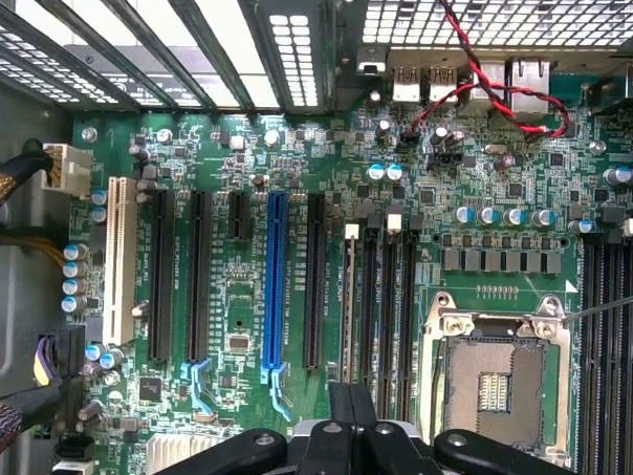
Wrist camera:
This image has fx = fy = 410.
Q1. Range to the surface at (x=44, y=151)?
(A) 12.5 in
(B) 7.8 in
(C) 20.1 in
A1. B

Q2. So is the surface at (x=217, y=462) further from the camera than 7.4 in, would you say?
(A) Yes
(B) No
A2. B

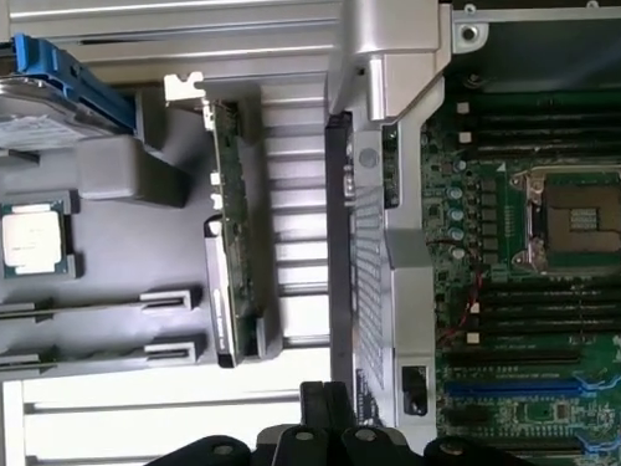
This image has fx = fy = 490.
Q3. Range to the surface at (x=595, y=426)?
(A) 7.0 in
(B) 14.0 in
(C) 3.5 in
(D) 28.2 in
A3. B

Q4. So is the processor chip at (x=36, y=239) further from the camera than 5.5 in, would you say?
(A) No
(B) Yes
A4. B

